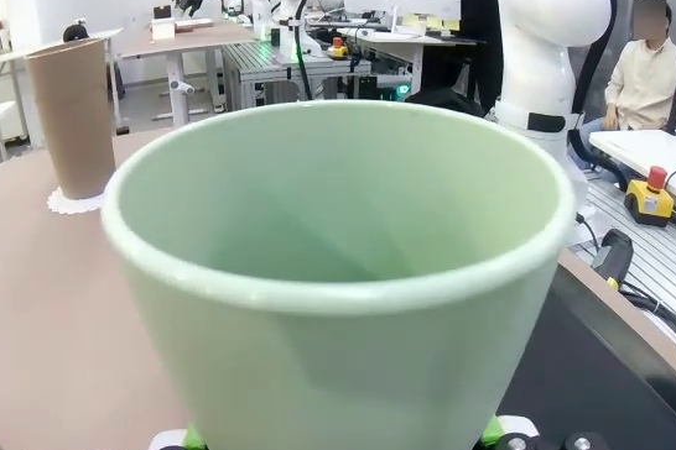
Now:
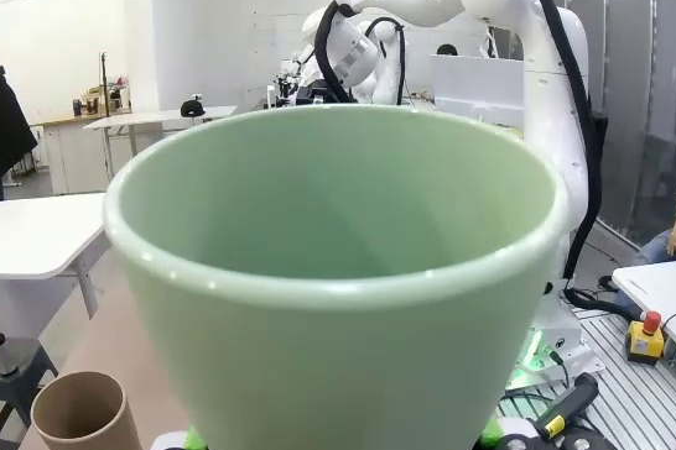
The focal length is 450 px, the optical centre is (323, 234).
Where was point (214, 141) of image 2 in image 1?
moved
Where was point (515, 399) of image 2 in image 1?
hidden
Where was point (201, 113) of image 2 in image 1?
[84, 36]
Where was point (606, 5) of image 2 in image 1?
out of view
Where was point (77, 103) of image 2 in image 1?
out of view
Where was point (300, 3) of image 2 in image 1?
out of view
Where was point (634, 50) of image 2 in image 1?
out of view
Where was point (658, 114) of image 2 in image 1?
hidden
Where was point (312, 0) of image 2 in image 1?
out of view
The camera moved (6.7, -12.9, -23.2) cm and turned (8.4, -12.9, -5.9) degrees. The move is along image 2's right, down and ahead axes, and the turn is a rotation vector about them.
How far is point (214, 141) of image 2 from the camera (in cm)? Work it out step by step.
Match in image 1: it moved, so can't triangulate
Depth by eye ≈ 10.3 cm
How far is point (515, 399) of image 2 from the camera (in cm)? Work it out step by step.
Match in image 1: hidden, so can't triangulate
Depth by eye ≈ 69.9 cm
